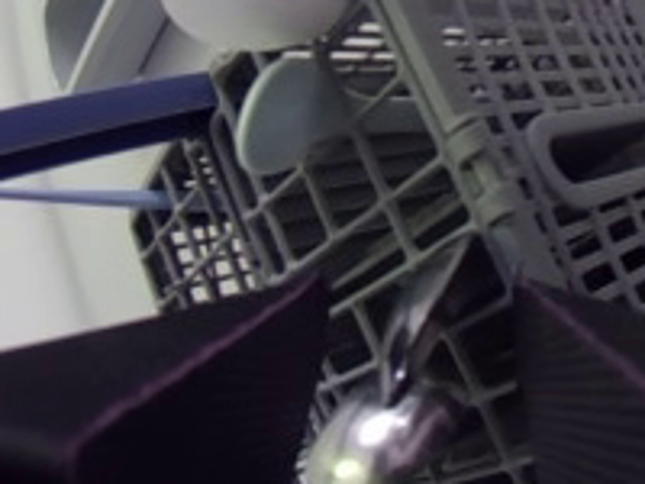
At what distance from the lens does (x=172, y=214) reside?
220mm

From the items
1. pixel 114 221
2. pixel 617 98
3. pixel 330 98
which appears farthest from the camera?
pixel 114 221

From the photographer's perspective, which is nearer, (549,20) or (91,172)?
(549,20)

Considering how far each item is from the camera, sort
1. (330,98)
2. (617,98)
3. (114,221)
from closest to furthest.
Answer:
(330,98) < (617,98) < (114,221)

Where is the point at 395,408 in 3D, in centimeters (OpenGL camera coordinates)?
(1.3, -3.1, -13.4)

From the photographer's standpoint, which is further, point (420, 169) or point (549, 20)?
point (549, 20)

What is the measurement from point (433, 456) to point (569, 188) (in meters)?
0.059

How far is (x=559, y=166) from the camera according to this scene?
0.151m

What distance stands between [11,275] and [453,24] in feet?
2.069

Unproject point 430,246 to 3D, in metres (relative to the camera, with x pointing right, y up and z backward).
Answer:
(0.020, -0.001, -0.139)

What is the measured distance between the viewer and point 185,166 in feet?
0.683

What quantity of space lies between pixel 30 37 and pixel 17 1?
0.071 m

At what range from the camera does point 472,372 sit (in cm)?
13.4

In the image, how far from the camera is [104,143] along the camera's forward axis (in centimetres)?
17.1

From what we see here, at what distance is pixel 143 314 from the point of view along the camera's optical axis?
0.567 metres

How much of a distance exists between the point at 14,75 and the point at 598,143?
0.758 metres

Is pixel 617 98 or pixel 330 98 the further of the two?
pixel 617 98

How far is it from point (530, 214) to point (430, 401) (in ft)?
0.130

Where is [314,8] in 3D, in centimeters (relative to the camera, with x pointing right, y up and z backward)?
(-0.2, 4.5, -13.6)

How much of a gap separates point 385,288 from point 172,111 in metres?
0.071

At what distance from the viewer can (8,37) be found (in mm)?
788

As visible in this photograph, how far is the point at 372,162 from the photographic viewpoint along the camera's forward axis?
0.143 metres

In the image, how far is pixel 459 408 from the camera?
13.4cm
